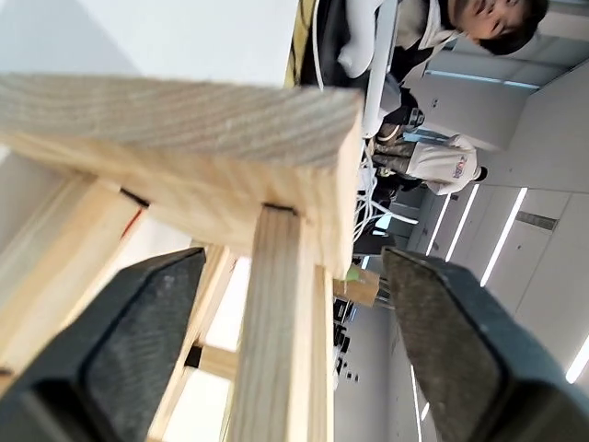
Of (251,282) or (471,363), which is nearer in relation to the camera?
(471,363)

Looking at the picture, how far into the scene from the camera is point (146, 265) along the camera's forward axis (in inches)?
3.08

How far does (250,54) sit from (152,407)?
0.287 meters

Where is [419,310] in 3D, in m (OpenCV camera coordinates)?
(0.034, 0.020, 0.077)

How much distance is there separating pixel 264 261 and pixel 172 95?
49 mm

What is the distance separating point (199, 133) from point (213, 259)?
6.62 inches

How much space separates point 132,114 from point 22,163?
0.073m

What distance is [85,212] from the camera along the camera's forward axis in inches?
4.54

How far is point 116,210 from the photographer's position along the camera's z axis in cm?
12.2

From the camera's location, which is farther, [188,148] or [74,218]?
[74,218]

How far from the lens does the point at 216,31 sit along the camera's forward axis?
0.698 feet

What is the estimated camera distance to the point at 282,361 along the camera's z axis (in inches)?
2.76

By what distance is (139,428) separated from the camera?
6.8cm

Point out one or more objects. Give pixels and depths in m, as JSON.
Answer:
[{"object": "stool leg", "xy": [276, 367], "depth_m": 0.070}]

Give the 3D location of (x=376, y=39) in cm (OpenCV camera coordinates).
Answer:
(13.4, -32.3, 45.6)

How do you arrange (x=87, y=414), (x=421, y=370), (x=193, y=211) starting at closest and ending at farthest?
(x=87, y=414), (x=421, y=370), (x=193, y=211)

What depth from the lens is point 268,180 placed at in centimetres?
7.2

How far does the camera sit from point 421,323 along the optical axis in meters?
0.076
